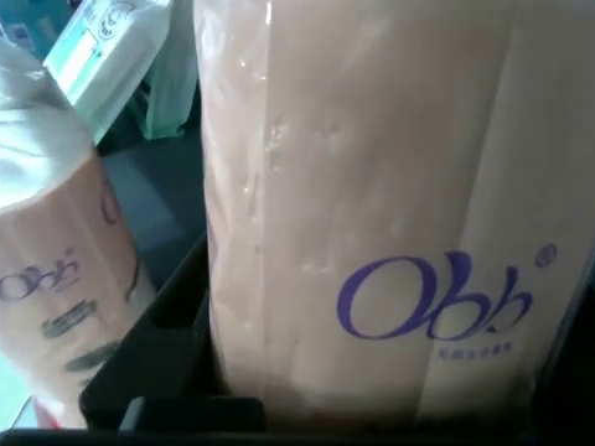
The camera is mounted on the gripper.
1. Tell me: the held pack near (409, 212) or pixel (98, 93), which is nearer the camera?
the held pack near (409, 212)
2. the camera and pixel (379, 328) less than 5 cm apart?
no
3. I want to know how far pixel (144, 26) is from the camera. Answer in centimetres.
44.3 cm
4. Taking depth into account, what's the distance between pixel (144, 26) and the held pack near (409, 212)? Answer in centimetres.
47.2 cm
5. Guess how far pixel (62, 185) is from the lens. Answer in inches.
6.4 in
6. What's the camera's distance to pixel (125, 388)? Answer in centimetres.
7.1 cm
